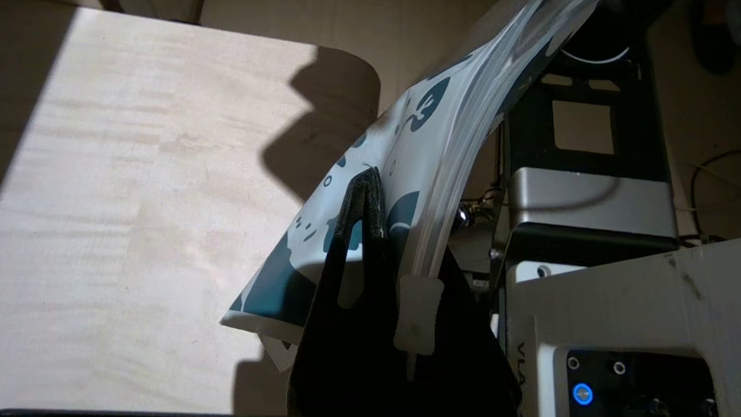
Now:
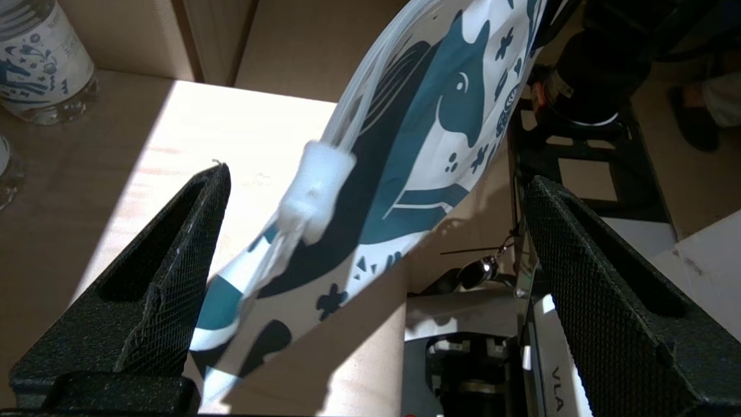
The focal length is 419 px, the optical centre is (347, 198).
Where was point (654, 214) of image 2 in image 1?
[652, 171]
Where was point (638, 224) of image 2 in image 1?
[633, 184]
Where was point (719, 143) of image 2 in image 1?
[733, 64]
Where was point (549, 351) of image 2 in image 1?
[517, 325]
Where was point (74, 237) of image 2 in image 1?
out of view
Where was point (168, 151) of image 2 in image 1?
[71, 104]
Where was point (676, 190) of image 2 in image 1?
[677, 117]
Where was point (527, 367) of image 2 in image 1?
[494, 332]
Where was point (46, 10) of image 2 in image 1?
out of view
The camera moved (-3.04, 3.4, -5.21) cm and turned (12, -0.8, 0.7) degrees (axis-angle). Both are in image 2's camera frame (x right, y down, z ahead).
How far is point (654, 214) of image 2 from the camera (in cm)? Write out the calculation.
Match in image 1: (652, 171)
Lens distortion: small
Without the rotation = (652, 171) rotated by (-12, 0.8, -0.7) degrees = (664, 256)
Shift in y = 256 - 214 = 42 px
Pixels from centre = 256 - 198 = 58 px
Depth = (focal length * move down - pixels from centre * move ahead) / shift = (419 * 3.4 - 58 * (-5.21)) / 42 = (1424.6 - (-302.18)) / 42 = 1726.78 / 42 = 41.1 cm
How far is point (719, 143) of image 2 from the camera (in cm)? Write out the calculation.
Match in image 1: (733, 64)
Lens distortion: small
Without the rotation = (733, 64) rotated by (-12, 0.8, -0.7) degrees = (725, 150)
Shift in y = 150 - 143 = 7 px, too small to triangulate
Depth ≈ 143.1 cm
